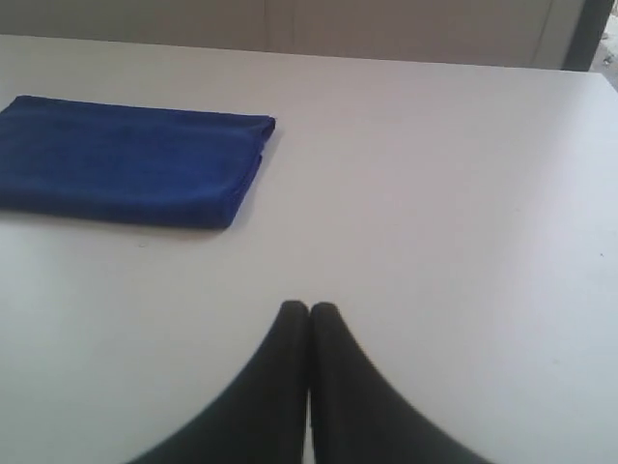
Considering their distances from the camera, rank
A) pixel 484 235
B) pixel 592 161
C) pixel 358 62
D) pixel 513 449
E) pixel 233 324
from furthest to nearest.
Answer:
pixel 358 62 > pixel 592 161 > pixel 484 235 > pixel 233 324 > pixel 513 449

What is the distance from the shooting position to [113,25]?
2.840 ft

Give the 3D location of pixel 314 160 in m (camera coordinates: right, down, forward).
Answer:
(0.006, -0.051, 0.471)

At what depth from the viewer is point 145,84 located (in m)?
0.61

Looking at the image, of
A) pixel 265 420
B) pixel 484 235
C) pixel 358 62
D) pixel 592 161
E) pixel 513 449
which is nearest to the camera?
pixel 265 420

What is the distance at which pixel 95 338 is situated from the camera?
0.977ft

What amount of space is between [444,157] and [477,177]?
4.3 centimetres

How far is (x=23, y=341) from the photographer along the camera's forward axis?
11.66 inches

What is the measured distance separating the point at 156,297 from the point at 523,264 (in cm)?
26.5

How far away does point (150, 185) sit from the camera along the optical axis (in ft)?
1.35

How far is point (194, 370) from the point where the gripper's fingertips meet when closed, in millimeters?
183

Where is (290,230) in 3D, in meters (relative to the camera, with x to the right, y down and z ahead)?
(-0.014, 0.015, 0.384)

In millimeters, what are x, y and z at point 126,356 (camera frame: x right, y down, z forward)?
(-109, 86, 288)

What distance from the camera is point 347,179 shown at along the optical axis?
44.4 cm

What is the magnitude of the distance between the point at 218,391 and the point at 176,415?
0.03m

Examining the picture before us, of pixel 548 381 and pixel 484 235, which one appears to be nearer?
pixel 548 381

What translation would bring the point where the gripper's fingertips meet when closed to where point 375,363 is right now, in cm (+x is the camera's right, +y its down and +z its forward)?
(4.1, 5.8, 16.4)

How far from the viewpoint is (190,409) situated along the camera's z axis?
0.26 metres

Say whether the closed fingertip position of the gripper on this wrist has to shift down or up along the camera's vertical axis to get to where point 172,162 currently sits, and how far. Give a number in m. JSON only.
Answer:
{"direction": "up", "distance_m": 0.078}

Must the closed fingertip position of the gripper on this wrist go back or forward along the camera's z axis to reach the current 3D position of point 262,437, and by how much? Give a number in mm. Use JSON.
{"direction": "back", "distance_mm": 56}

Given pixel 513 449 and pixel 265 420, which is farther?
pixel 513 449

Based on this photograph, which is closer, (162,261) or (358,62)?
(162,261)

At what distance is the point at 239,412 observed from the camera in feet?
0.23

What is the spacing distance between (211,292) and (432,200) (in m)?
0.21

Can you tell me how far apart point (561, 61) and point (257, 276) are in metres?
0.73

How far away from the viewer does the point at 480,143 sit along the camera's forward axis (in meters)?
0.50

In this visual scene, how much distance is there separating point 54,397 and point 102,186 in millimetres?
192
